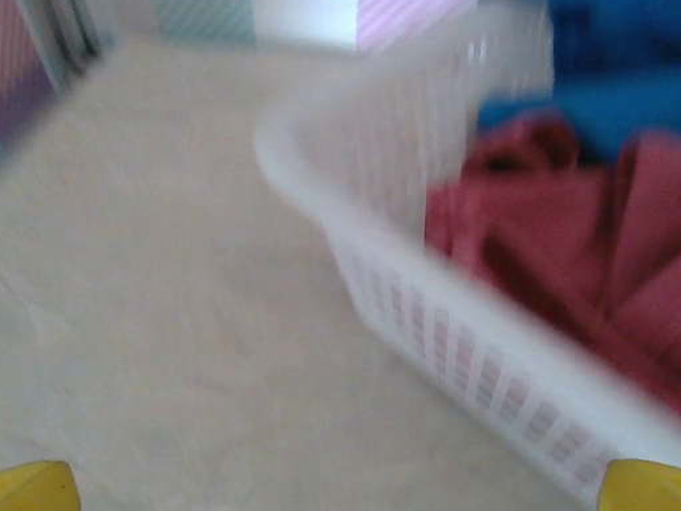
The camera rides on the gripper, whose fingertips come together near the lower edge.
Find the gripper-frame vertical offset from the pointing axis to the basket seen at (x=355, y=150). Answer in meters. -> 0.030 meters up
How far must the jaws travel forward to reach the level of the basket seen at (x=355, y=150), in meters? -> 0.153 meters
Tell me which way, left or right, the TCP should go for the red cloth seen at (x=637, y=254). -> right
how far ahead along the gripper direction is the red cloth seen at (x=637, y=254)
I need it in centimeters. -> 12.9 centimeters
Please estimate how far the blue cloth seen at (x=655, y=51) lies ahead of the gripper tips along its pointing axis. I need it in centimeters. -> 21.2 centimeters
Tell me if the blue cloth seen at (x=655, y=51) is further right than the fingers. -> yes
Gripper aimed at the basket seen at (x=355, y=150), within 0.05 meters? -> yes
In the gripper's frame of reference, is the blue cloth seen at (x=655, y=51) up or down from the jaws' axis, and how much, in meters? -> 0.068 meters up
